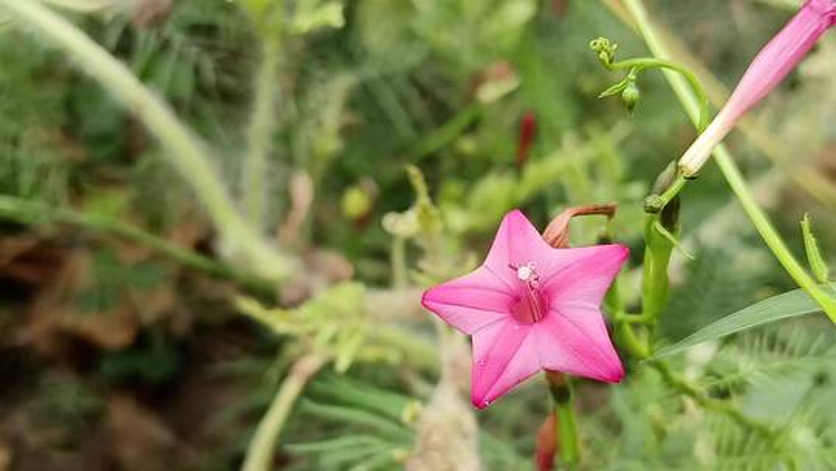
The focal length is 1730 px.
Question: I want to know how far the green leaf at [748, 319] is from the camera. In centimetres, please. A rough figure will do.
Answer: around 17 centimeters

Question: How distant is the flower center at [528, 295] from the slender green branch at [262, 129] in centimetres? A rough figure will do.
Answer: around 8 centimeters

Question: Depth of the slender green branch at [262, 129] from the viewer in centimetres? A rough figure will do.
Answer: around 24 centimeters

